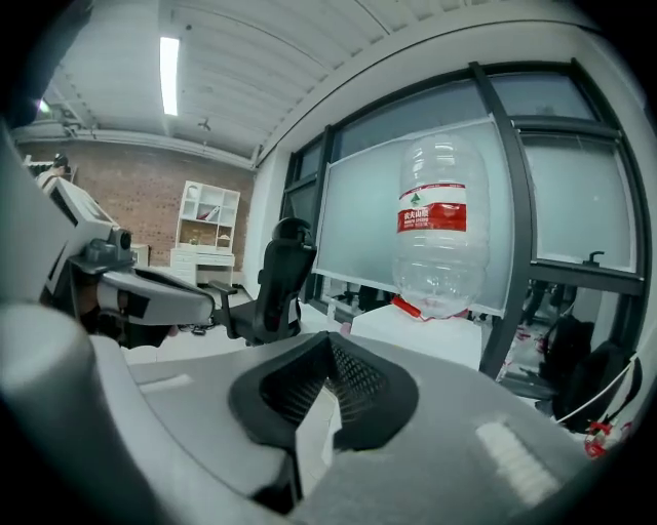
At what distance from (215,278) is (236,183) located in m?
1.85

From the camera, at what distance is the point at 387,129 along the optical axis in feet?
3.60

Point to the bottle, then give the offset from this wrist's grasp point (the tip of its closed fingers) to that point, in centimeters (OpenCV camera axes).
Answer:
(434,231), offset (21.9, -10.8, 16.5)

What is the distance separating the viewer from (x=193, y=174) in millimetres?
2033

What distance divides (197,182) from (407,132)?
125.44 inches

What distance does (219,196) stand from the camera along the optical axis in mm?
2282

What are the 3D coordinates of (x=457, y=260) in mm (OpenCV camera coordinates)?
(250, 4, 250)

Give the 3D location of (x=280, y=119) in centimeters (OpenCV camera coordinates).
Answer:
(-68.4, -201.8, 174.6)

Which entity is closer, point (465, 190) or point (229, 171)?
point (465, 190)

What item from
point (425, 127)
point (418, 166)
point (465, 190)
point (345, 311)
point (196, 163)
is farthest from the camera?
point (196, 163)

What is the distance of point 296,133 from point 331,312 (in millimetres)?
2264

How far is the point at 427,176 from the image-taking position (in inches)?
11.17

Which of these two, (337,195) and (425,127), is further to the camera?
(337,195)

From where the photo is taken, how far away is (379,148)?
1.14 meters

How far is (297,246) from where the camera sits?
0.86 meters

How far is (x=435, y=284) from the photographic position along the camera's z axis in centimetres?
27.6

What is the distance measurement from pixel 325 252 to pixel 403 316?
126.1cm

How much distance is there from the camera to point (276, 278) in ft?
2.67
